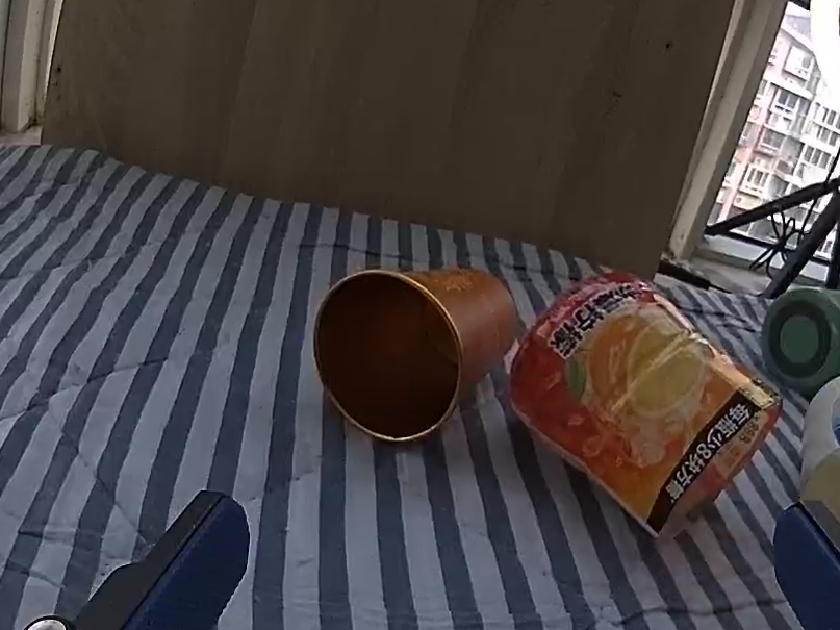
<question>Sweeping your gaze from the left side of the picture, which of the red-orange printed cup at (642,408) or the copper cup at (405,357) would you notice earlier?</question>
<answer>The copper cup.</answer>
<question>Which horizontal direction in the image must a gripper holding the copper cup at (405,357) go to deliver it to the red-orange printed cup at (642,408), right or left?</question>
<answer>Right.</answer>
